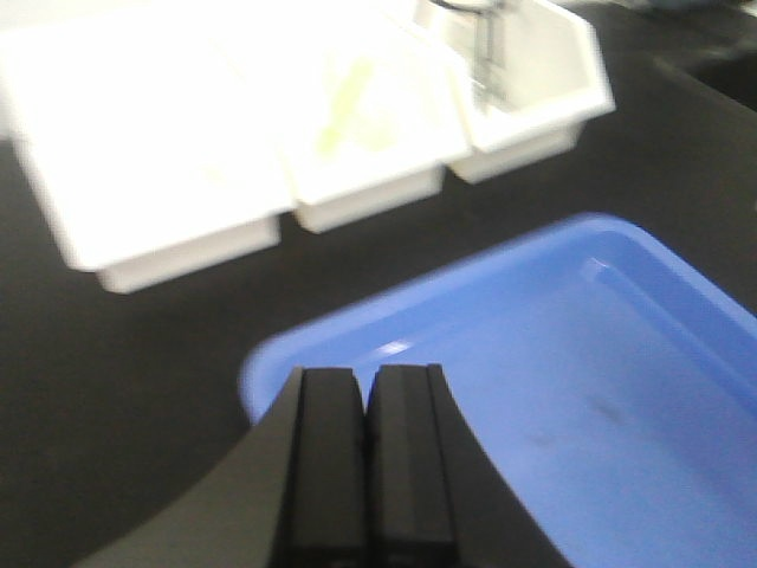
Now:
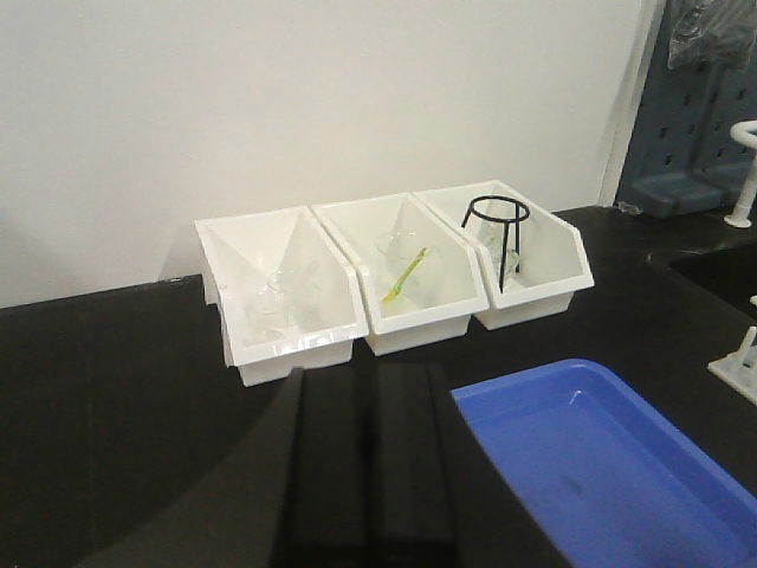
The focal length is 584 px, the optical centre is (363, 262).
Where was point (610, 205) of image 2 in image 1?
[606, 1]
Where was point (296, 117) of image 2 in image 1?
out of view
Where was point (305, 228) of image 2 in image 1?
[184, 45]
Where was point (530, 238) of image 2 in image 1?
[515, 40]
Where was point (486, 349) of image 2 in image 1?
[465, 211]
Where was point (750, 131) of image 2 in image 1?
out of view
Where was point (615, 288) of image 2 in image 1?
[627, 107]
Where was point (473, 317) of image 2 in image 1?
[447, 169]
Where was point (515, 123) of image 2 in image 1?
out of view
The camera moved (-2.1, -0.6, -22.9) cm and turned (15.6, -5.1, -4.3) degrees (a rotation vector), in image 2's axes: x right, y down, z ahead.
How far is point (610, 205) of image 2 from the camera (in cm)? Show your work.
In image 1: (606, 1)
Lens distortion: small
Corrected for the turn = (606, 1) rotated by (-15.6, 5.1, 4.3) degrees = (661, 188)
Disparity in x = 661 - 610 = 51 px
Pixels from centre = 661 - 363 = 298 px
Depth = (focal length · move right - pixels from centre · move ahead) / disparity = (584 · (-2.1) - 298 · (-22.9)) / 51 = (-1226.4 - (-6824.2)) / 51 = 5597.8 / 51 = 109.8 cm
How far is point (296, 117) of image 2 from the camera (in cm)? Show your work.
In image 1: out of view, so can't triangulate
Depth ≈ 79.8 cm
